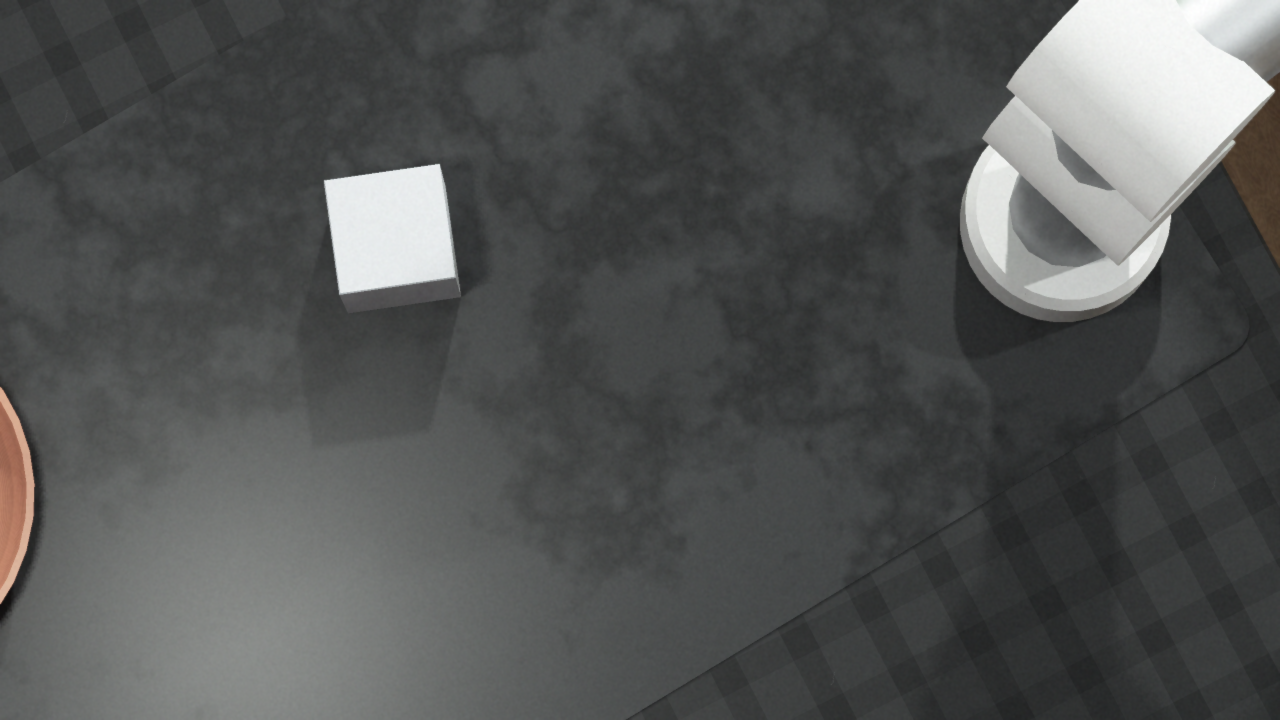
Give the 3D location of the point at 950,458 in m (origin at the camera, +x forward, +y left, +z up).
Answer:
(1.533, -0.125, -0.040)

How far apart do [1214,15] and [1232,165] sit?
970 mm

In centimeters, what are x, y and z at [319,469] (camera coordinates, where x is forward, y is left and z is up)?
(153.2, 12.9, -4.4)

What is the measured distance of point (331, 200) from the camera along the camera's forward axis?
4.926 feet

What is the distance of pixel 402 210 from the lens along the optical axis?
150.1cm

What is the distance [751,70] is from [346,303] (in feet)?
0.63

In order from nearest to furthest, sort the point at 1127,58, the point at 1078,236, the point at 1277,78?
the point at 1127,58 < the point at 1078,236 < the point at 1277,78

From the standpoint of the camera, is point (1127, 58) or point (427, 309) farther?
point (427, 309)

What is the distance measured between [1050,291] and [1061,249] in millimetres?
36

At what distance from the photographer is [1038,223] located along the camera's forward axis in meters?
1.46

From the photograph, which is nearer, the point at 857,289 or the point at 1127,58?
the point at 1127,58

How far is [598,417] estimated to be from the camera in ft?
5.04

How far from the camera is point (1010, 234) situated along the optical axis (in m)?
1.51

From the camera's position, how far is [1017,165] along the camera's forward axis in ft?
4.53

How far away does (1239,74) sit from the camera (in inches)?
50.63

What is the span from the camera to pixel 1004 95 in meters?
1.55

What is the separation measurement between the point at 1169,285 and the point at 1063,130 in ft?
0.84
